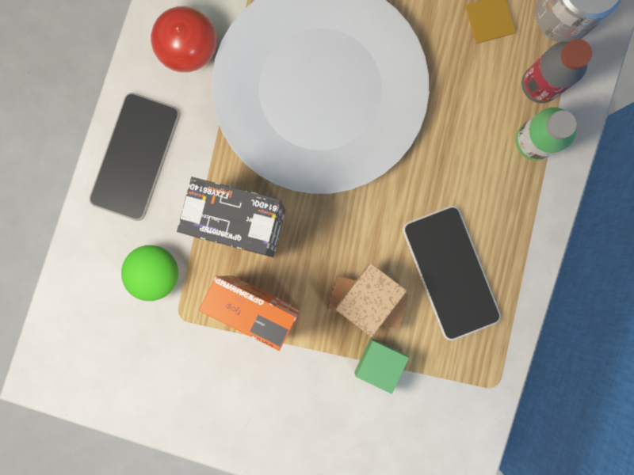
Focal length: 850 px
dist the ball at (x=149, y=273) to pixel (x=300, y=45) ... 33.4 centimeters
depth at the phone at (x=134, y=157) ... 103.1 centimeters
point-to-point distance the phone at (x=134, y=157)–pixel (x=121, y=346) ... 23.1 centimeters
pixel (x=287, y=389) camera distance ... 102.8 centimeters
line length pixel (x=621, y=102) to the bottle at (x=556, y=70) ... 93.4 centimeters
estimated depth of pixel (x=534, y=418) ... 161.8 centimeters
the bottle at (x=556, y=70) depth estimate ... 92.6 centimeters
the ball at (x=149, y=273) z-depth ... 96.8 centimeters
